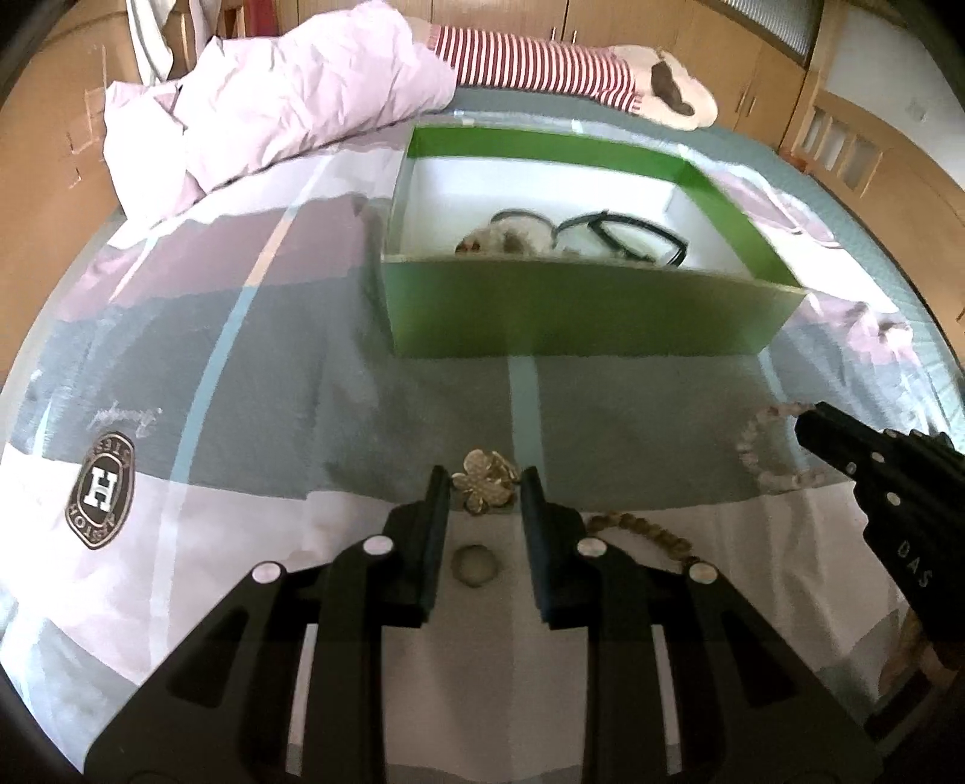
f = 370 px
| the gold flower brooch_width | 2 centimetres |
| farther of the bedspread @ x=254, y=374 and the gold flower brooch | the bedspread |
